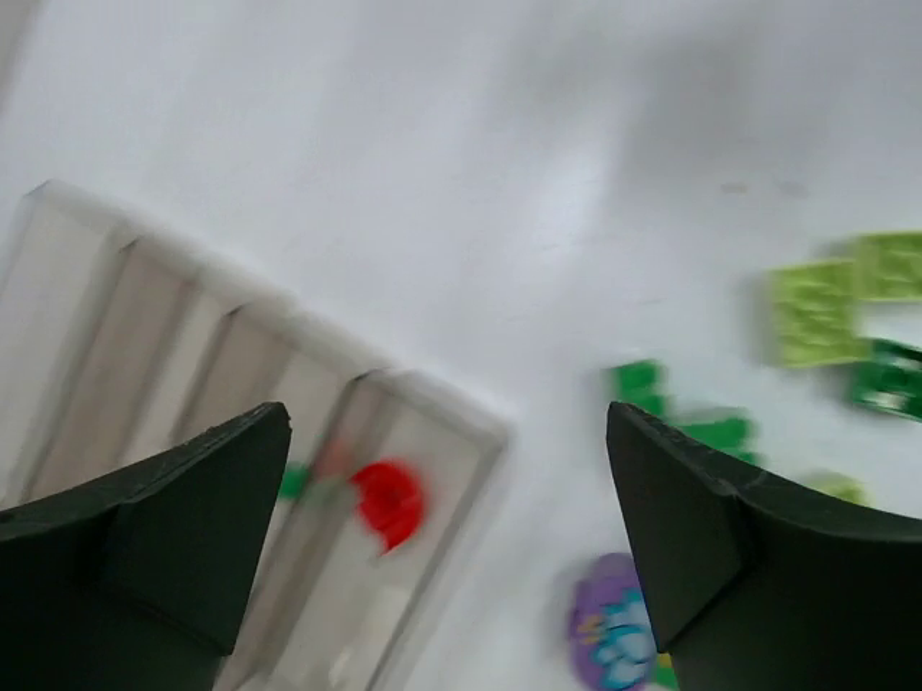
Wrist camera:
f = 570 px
Operator: Tell me the actual length of the small green brick at <814, 295>. Tell me briefly.
Robot: Around 0.046 m long.
Operator: Give the depth of the small green brick at <814, 295> relative to the camera. Tell me briefly.
Robot: It's about 0.257 m away.
